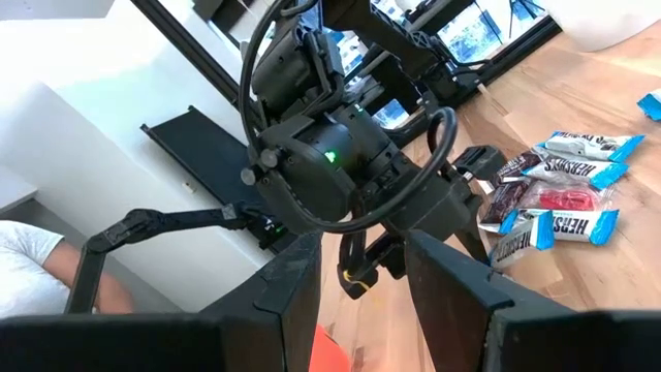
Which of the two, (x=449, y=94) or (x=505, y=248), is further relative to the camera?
(x=449, y=94)

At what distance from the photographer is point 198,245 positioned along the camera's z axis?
175.8 cm

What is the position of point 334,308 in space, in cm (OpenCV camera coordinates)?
(-0.4, 16.8, 47.1)

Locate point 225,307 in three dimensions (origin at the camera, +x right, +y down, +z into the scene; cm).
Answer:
(-2.0, 2.2, 6.1)

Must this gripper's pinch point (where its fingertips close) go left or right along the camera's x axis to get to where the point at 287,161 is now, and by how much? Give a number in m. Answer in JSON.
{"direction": "left", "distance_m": 0.044}

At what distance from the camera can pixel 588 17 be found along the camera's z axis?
1.444 ft

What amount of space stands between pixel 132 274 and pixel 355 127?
202.9 centimetres

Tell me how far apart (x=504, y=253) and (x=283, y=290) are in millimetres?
294

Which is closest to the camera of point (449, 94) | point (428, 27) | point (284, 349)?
point (284, 349)

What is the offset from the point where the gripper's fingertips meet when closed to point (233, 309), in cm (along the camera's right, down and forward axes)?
(-2.9, 0.3, -4.9)

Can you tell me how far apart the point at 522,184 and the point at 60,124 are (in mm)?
1913

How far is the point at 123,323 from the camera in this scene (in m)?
0.04

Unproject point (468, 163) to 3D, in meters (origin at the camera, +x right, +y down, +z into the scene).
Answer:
(0.127, -0.023, 0.325)

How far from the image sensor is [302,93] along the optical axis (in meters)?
0.27

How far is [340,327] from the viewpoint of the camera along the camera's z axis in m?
0.43

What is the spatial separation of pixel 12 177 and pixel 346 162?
211.9 cm

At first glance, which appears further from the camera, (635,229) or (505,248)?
(505,248)

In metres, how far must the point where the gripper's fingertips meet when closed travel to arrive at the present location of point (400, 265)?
0.21

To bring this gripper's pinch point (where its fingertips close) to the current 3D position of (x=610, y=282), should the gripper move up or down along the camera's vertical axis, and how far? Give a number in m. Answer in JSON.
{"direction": "down", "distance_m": 0.048}

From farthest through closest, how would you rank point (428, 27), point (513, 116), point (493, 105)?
point (428, 27), point (493, 105), point (513, 116)

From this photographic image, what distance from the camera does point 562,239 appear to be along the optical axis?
0.29 metres

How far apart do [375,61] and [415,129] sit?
49.4cm

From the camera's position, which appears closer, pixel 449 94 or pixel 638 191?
pixel 638 191

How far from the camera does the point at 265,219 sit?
1.01 metres

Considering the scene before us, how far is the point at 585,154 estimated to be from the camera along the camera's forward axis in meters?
0.33

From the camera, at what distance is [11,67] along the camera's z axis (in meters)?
1.45
